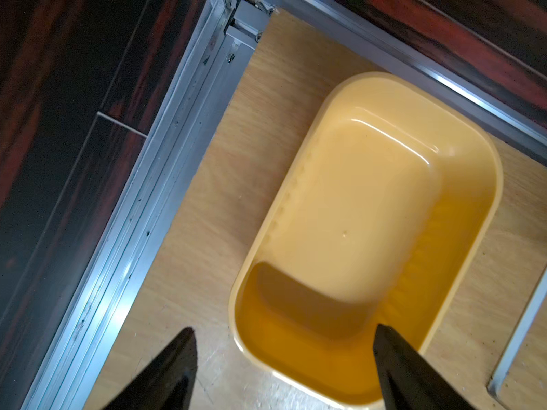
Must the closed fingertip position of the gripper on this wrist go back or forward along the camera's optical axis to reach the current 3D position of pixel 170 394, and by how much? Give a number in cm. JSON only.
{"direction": "back", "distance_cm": 1.9}

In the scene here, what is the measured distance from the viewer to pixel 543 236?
0.252 m

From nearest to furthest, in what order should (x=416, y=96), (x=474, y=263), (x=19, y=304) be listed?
1. (x=416, y=96)
2. (x=19, y=304)
3. (x=474, y=263)

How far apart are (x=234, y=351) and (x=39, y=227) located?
215mm

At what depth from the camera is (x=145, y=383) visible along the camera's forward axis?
6.7cm

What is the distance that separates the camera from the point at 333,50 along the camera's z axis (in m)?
0.247

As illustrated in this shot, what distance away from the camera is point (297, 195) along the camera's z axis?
0.820ft

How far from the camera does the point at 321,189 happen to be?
9.83 inches

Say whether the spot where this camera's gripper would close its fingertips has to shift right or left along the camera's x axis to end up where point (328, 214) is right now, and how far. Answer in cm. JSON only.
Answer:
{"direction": "right", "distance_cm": 5.7}

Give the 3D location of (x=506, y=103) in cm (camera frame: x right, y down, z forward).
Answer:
(25.2, -10.3, 23.9)

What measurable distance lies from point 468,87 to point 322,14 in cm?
17.5

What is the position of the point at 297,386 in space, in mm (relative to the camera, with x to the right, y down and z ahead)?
(21, 142, 190)

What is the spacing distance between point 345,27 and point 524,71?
17.2cm

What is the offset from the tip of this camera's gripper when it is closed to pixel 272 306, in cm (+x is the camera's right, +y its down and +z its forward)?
(-0.4, 5.4, 15.8)

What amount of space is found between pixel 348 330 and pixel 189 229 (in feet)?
0.672

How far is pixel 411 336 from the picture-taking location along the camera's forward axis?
0.671 feet

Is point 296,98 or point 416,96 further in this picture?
point 296,98

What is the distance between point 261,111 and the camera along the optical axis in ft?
0.816

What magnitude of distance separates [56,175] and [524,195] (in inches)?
18.68

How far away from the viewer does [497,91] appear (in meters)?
0.232

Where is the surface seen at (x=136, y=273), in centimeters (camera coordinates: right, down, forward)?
(-15.1, 7.1, 26.1)

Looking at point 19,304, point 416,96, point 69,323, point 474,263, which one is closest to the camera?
point 416,96

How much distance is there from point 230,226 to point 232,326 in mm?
96

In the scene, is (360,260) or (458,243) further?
(360,260)

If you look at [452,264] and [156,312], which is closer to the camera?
[452,264]

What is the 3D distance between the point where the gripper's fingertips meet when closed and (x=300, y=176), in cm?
17.6

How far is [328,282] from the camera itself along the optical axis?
253 mm
